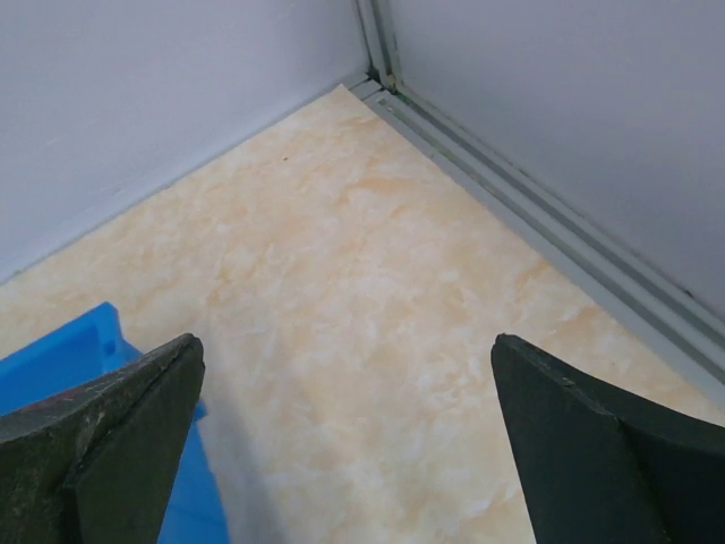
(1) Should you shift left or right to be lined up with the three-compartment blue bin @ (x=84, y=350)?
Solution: Left
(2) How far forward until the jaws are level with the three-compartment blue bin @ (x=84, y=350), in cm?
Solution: 8.5 centimetres
